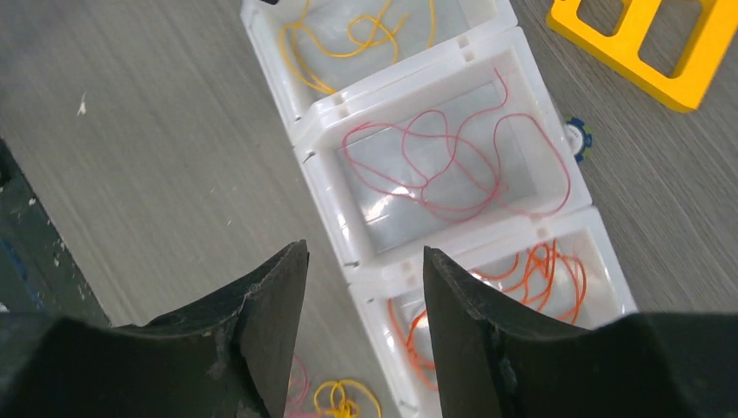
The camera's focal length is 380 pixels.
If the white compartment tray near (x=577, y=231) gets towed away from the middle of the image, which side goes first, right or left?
right
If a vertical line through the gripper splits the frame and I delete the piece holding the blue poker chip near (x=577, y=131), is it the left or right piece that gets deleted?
right
